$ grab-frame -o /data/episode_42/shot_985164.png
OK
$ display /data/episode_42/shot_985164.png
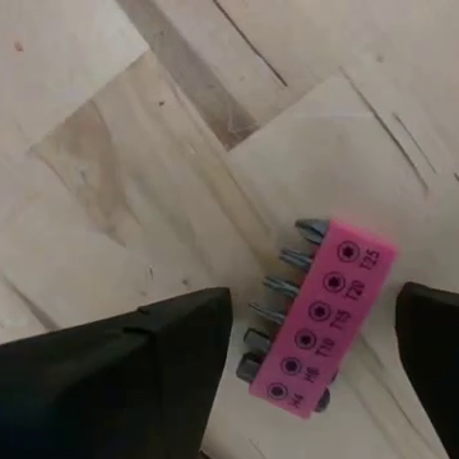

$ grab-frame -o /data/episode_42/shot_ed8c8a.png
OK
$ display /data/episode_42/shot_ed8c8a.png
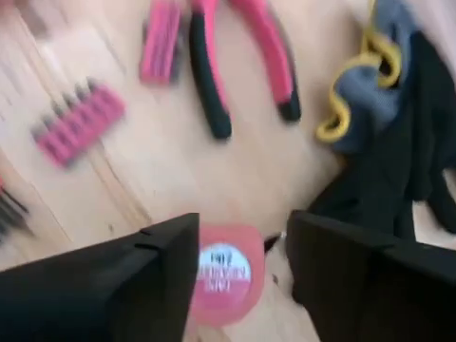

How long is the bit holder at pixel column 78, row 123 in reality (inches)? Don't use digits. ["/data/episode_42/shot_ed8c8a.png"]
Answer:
two inches
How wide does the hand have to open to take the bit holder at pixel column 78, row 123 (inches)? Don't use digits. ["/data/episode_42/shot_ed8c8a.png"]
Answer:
one inch
